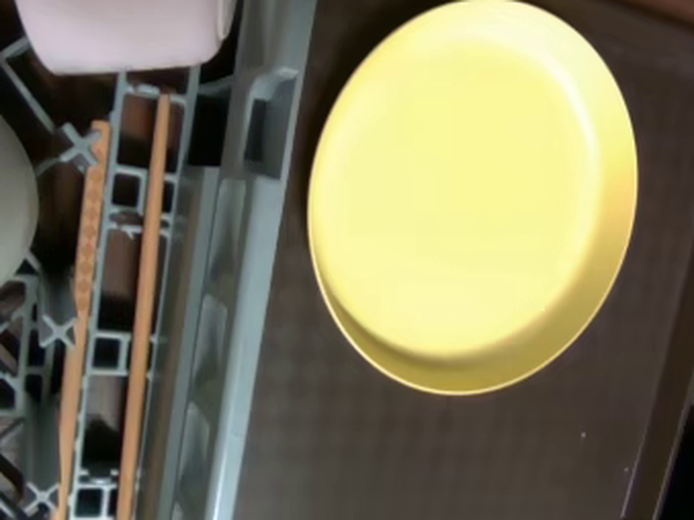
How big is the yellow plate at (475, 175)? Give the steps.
Physical span ≈ 18.5 cm
Opposite edges: (472, 1), (472, 392)
Apparent span = 392 - 1 = 391 px
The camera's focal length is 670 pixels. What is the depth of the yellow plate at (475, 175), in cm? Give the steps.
Depth = focal length · physical span / apparent span = 670 · 18.5 / 391 = 31.7 cm
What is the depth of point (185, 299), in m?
0.25
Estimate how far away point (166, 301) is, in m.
0.27
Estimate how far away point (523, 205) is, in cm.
34.2
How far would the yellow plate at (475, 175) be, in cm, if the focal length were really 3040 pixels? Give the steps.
Depth = focal length · physical span / apparent span = 3040 · 18.5 / 391 = 143.8 cm
